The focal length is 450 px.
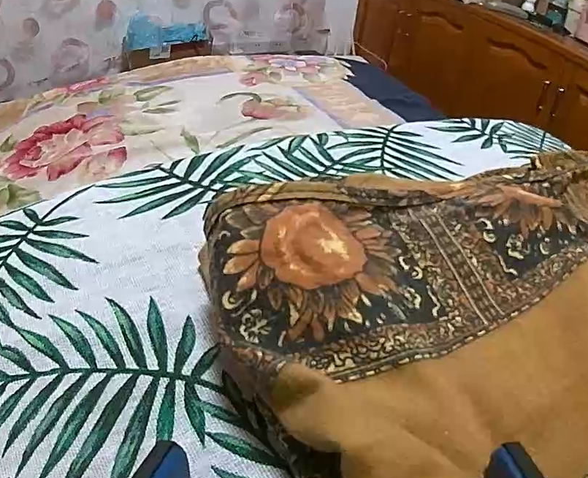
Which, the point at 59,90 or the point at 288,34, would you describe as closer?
the point at 59,90

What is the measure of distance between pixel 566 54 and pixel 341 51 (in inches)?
44.00

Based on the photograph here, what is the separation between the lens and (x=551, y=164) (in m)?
0.19

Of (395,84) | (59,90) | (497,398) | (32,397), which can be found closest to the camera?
(497,398)

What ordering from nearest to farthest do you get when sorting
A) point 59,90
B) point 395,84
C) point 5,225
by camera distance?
1. point 5,225
2. point 59,90
3. point 395,84

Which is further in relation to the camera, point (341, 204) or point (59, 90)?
point (59, 90)

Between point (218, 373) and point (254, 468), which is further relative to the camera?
point (218, 373)

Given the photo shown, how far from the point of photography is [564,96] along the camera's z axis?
3.602 ft

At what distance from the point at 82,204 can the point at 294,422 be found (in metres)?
0.16

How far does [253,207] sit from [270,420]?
0.200ft

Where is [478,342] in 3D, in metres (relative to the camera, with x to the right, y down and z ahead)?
(0.048, 0.026, 0.109)

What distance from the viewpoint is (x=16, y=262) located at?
0.17 metres

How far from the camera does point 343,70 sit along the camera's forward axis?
1.17m

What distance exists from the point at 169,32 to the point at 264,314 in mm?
1711

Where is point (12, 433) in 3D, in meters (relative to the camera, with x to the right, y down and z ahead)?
(-0.090, 0.054, 0.111)

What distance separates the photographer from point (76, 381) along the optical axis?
0.13m

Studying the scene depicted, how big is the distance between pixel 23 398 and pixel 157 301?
2.31 inches

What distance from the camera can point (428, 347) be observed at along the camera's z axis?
0.350 feet

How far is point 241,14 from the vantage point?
1.70 meters

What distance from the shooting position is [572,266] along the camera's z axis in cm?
12.5

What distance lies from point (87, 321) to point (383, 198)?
11.0 centimetres

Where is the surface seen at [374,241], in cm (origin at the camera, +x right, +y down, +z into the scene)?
(2.3, 0.1, 13.0)

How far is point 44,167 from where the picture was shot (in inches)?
26.78
